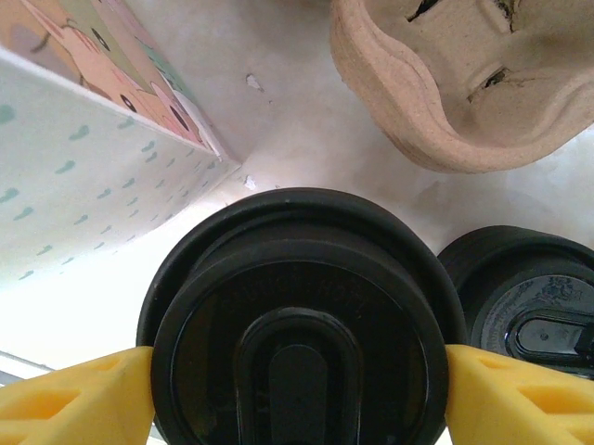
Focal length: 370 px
Input: Does a tool sliding straight from the takeout coffee at [302, 324] to the moulded pulp cup carrier at [455, 83] move toward the image's right edge?
Output: yes
Input: Would turning the camera right reduce the error in centring the moulded pulp cup carrier at [455, 83]?
Output: yes
Input: If they were matching objects, which would take up more pixels in this wrist-camera shot, the moulded pulp cup carrier at [455, 83] or the takeout coffee at [302, 324]?
Output: the takeout coffee
Input: Flicking between left and right images of a stereo camera here, which would appear to jump more: the moulded pulp cup carrier at [455, 83] or the takeout coffee at [302, 324]?
Output: the takeout coffee
